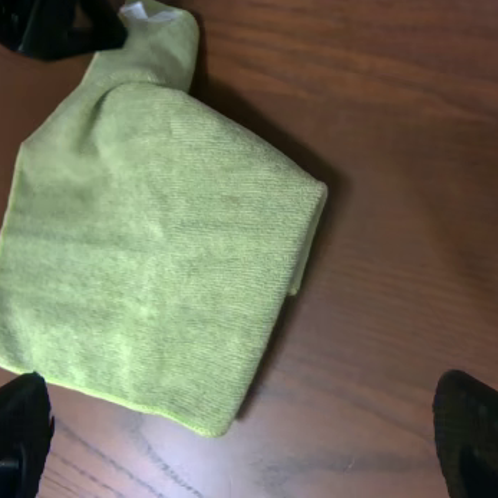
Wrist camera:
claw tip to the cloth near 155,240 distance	8.1 inches
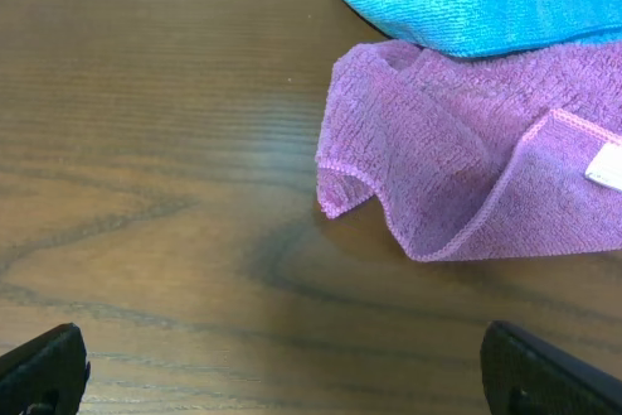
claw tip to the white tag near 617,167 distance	8.6 inches
